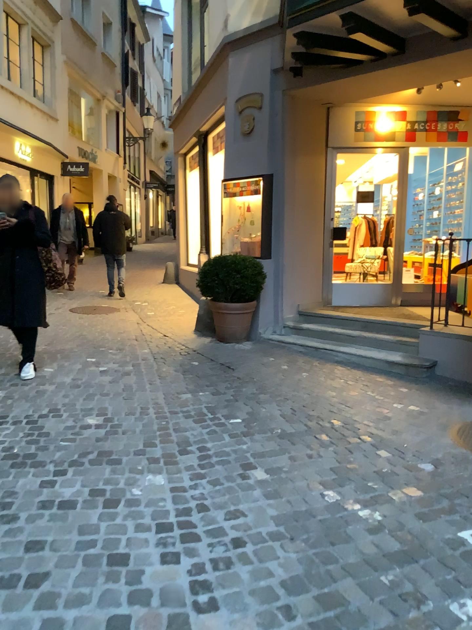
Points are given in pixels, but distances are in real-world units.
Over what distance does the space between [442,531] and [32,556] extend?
1.74m

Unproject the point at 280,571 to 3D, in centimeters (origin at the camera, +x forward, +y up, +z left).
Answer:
(199, -101, -17)

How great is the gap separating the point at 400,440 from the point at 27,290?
3216 millimetres

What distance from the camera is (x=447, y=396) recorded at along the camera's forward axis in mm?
4309

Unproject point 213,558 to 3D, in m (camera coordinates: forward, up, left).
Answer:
(2.06, -0.99, 0.08)

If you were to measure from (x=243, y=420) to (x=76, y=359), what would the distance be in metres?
2.11

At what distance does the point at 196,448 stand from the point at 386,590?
1438 mm

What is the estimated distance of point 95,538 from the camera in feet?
7.07

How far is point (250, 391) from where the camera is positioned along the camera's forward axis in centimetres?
423

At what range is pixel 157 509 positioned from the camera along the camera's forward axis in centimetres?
240

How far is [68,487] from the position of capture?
8.46ft

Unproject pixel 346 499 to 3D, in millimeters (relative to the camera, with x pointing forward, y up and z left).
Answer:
(2561, -941, -549)

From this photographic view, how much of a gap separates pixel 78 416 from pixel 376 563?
7.23 feet

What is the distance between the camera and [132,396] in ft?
13.1

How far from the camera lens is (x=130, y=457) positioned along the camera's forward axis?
2.93 metres

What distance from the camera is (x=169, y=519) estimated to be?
232 cm

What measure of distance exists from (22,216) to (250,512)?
129 inches

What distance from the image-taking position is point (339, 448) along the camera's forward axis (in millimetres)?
3172
